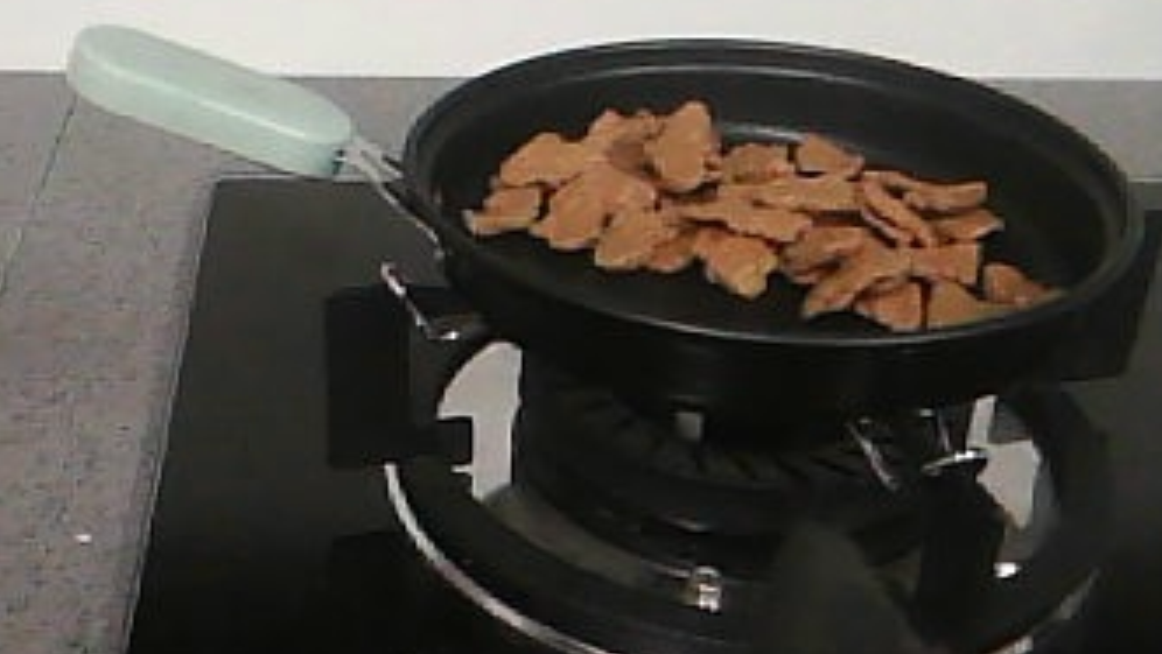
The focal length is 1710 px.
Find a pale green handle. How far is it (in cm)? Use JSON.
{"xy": [131, 71], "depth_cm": 37.1}
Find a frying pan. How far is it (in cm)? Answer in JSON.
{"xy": [666, 340], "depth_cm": 33.7}
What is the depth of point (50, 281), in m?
0.539
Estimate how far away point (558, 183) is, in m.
0.435
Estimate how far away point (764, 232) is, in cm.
39.9
